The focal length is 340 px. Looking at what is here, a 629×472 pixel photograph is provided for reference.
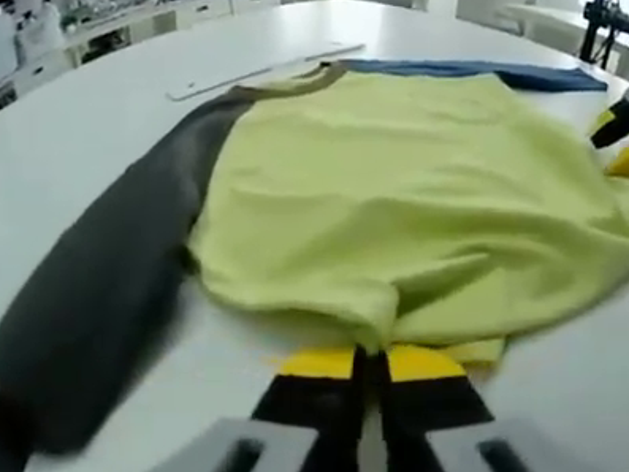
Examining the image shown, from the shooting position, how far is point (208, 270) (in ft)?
0.529

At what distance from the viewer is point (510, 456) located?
5.2 centimetres

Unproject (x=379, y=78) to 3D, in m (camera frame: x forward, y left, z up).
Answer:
(0.323, -0.066, 0.168)

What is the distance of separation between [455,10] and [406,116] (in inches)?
182.51

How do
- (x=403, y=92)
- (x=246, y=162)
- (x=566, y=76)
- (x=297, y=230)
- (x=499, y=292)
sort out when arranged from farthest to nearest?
(x=566, y=76)
(x=403, y=92)
(x=246, y=162)
(x=297, y=230)
(x=499, y=292)

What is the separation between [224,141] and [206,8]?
7.261ft

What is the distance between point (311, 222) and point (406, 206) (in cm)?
4.8

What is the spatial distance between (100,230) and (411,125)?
0.762 feet

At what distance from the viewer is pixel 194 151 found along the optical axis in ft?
0.775

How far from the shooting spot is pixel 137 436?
4.43 inches

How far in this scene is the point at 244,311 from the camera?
6.07 inches

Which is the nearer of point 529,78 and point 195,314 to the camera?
point 195,314

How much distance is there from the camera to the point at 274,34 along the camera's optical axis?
0.546 metres

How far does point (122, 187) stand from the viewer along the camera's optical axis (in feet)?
0.698

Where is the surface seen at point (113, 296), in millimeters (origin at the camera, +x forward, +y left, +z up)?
(151, 107, -33)

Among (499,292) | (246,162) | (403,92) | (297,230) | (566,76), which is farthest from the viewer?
(566,76)

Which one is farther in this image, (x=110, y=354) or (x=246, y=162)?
(x=246, y=162)

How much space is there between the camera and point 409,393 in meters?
0.082

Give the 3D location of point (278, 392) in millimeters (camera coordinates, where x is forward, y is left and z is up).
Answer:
(88, 12, -44)

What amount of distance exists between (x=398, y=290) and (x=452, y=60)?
0.392 m

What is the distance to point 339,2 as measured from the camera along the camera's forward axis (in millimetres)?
870

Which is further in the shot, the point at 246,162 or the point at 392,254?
the point at 246,162

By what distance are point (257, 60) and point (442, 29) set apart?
1.357 feet
